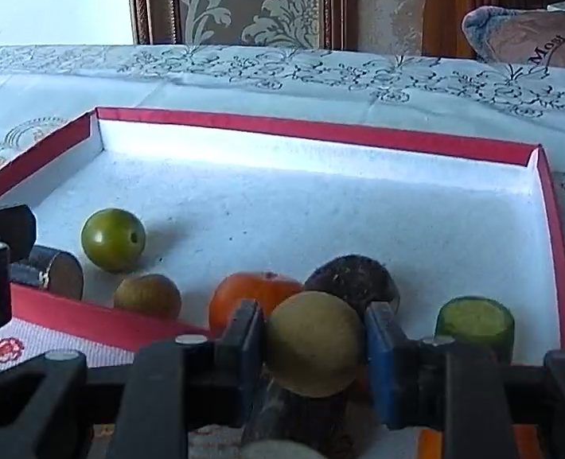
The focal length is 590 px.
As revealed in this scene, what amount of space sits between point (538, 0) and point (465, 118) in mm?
945

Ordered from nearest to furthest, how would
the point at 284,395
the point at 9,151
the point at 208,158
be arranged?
1. the point at 284,395
2. the point at 208,158
3. the point at 9,151

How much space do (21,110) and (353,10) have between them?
2.679ft

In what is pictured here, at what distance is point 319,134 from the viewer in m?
0.38

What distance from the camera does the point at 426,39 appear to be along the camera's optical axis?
123.9 centimetres

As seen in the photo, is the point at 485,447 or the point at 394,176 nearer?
the point at 485,447

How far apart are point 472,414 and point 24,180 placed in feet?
1.15

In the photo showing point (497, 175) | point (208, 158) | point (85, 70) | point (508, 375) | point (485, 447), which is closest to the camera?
point (485, 447)

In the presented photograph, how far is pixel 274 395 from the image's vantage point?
0.650ft

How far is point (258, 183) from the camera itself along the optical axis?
1.248ft

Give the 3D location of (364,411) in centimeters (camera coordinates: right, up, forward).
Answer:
(3.1, -7.2, 22.4)

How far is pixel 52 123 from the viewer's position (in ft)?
1.63

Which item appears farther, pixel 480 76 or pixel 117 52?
pixel 117 52

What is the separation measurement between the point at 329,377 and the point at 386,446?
0.317ft

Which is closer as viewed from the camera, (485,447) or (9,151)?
(485,447)

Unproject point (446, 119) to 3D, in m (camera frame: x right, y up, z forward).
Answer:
(0.132, 0.088, 0.461)

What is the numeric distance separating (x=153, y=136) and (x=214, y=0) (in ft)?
2.15

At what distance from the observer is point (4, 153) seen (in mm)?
446

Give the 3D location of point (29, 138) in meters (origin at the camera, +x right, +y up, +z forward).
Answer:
(-0.216, 0.073, 0.468)

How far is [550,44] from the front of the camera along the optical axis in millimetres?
955

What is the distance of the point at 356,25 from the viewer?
1.18 meters

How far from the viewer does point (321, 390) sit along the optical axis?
0.13m

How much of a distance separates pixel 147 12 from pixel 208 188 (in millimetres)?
665
